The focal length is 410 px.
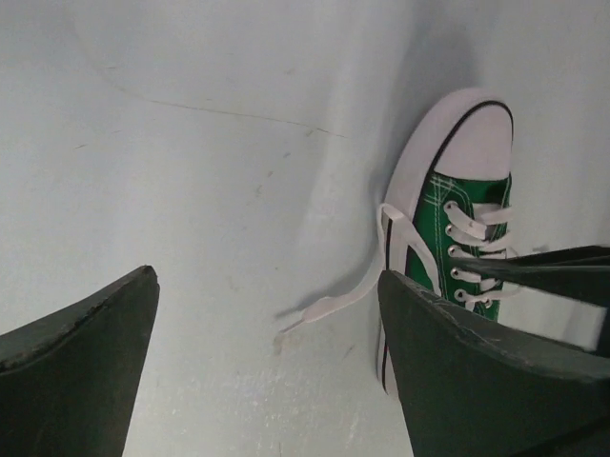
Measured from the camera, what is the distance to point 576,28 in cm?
36.3

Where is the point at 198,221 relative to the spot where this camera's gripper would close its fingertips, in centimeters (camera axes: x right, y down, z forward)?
(-4.5, -2.2, 7.8)

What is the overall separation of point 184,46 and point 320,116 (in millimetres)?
90

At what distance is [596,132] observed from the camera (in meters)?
0.436

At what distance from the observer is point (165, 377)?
0.245 metres

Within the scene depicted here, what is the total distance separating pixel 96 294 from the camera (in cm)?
11.0

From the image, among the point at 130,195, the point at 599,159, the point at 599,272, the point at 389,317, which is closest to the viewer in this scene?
the point at 389,317

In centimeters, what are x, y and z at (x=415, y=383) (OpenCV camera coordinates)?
(3.0, 4.3, 11.5)

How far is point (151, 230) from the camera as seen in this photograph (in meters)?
0.213

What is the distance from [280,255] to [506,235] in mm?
163

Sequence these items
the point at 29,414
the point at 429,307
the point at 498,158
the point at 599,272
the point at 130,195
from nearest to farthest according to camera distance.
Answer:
the point at 29,414
the point at 429,307
the point at 599,272
the point at 130,195
the point at 498,158

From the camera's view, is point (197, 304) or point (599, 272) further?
point (197, 304)

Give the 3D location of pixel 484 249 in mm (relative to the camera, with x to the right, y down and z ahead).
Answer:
(124, 15, 295)

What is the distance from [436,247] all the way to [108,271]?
0.692 ft

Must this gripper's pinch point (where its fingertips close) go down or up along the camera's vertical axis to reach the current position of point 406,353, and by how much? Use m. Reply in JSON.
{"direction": "down", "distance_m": 0.018}

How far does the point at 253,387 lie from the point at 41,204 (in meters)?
0.185

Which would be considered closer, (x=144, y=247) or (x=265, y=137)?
(x=144, y=247)

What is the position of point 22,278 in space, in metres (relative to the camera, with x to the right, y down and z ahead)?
(-0.136, 0.024, 0.185)

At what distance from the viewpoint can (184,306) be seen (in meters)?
0.238

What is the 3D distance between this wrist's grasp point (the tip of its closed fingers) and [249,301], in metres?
0.120

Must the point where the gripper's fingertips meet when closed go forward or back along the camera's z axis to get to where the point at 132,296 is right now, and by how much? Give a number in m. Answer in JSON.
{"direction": "back", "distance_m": 0.029}

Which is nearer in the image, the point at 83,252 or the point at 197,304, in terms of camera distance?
the point at 83,252

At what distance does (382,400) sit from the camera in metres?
0.377

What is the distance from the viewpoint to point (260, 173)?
0.240 m

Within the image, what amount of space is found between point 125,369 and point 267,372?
18.8 centimetres

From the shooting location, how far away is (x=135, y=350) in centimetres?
12.3

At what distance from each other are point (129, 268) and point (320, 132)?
0.137 meters
